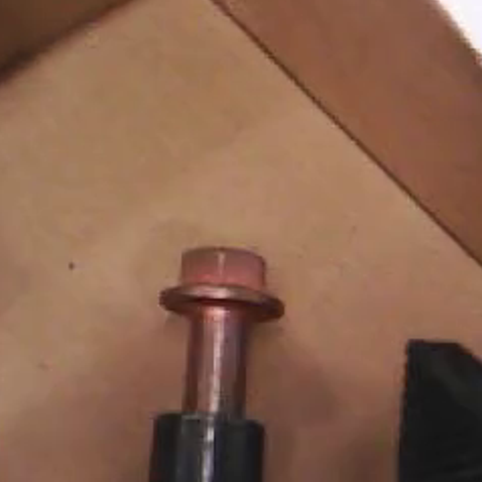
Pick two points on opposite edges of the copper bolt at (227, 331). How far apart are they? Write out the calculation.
True size ≈ 2.5 cm
Edges: (209, 249), (243, 401)
Size in pixels = √((243 − 209)² + (401 − 249)²) = 156 px
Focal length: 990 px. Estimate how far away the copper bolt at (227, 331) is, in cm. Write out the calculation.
Depth = focal length × true size ÷ size in pixels = 990 × 2.5 ÷ 156 = 15.9 cm
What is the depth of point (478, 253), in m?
0.19
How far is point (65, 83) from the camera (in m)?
0.19
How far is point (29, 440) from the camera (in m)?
0.16
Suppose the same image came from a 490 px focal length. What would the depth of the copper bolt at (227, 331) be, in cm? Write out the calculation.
Depth = focal length × true size ÷ size in pixels = 490 × 2.5 ÷ 156 = 7.9 cm
